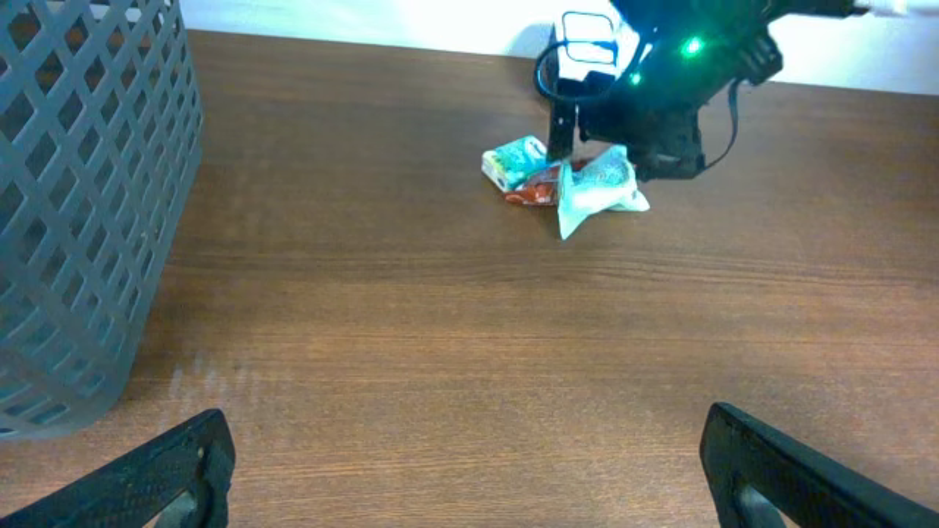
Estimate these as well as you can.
### How far forward must the end effector still travel before its fingertips draw level with the basket at (99,90)? A rough figure will do. Write numbers in words.
Twenty-two centimetres

### You're looking through the wrist camera. How would you move to aim straight at the basket at (99,90)? A rough figure will do. Write numbers in words.
Left: twenty-two centimetres / up: four centimetres

